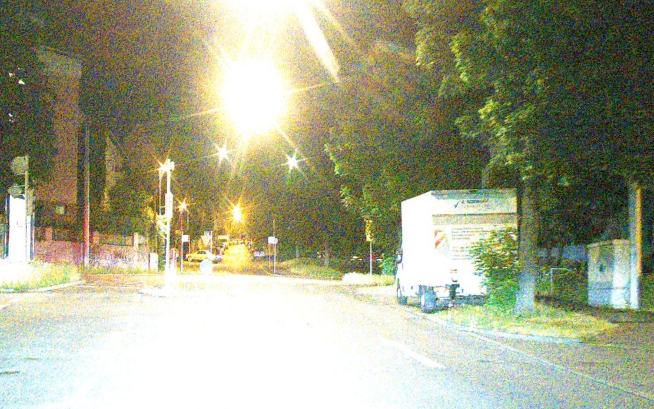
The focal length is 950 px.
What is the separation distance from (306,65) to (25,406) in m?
29.4

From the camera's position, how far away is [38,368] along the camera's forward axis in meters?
11.7

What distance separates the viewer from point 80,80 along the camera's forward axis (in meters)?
64.9

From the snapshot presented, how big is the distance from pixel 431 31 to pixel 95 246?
42.9m

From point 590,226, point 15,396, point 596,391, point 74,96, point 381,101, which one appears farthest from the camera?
point 74,96

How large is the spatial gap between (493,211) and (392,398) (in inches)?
574

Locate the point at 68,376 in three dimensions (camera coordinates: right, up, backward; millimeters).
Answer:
(-3067, -1943, -11043)

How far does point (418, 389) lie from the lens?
10766 mm

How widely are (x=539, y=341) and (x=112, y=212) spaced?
199 ft

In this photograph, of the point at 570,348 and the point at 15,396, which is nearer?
the point at 15,396

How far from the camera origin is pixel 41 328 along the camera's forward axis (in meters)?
17.0

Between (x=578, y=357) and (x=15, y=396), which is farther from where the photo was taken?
(x=578, y=357)

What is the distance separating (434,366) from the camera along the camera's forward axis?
43.5ft

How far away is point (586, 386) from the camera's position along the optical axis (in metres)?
11.5

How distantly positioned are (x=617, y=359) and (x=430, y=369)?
346 cm

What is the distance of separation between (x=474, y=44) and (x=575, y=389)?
1018 cm

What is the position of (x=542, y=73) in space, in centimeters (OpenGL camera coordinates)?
(416, 241, -1891)

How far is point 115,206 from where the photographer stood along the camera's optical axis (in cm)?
6756

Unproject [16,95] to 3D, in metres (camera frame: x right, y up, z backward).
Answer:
(-13.79, 4.63, -41.55)

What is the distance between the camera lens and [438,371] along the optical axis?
12.7 meters

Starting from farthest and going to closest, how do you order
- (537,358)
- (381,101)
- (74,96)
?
(74,96) > (381,101) > (537,358)

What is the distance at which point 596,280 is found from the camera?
86.5 ft

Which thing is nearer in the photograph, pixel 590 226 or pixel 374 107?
pixel 374 107
